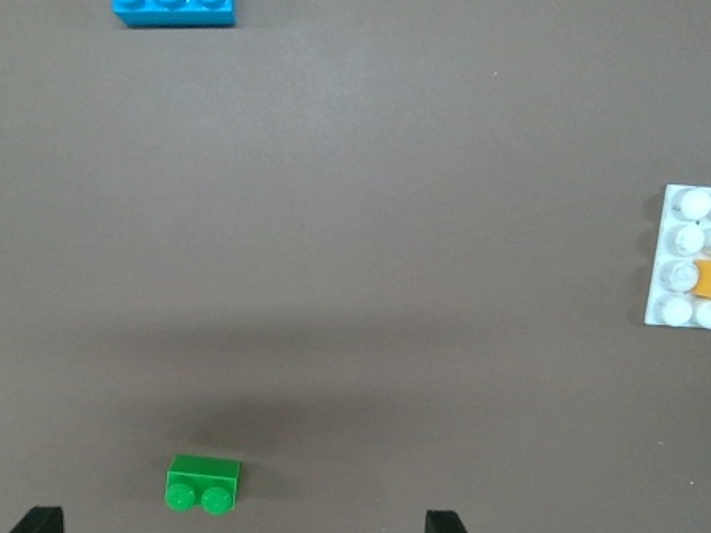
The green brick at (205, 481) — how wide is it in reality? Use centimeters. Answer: 6.1 cm
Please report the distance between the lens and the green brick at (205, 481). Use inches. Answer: 21.3 in
